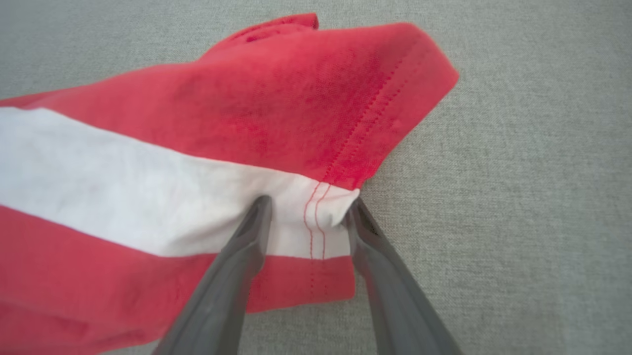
The distance between the lens and the point at [288, 324] is 0.105 meters.
The distance separating the point at [529, 110] and the point at [409, 173] is roughly 0.075 meters.
Of the point at [409, 173] and the point at [146, 49], the one nearer the lens is the point at [409, 173].
